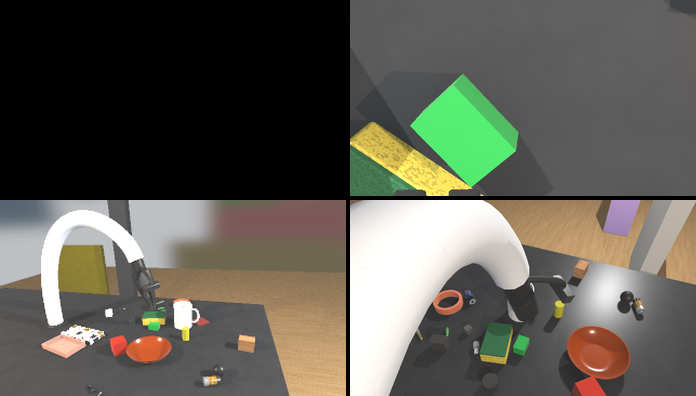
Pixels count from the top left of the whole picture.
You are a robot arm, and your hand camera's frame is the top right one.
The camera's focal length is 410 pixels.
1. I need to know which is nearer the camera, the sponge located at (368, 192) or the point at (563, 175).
Going with the sponge located at (368, 192).
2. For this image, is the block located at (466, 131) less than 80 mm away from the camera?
no
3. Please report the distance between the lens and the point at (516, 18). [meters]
Its depth is about 0.214 m.
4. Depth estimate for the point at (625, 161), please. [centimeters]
Looks like 23.3 cm.
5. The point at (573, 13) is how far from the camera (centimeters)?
About 21.3 cm.
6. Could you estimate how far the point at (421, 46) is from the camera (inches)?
Around 8.6 in.
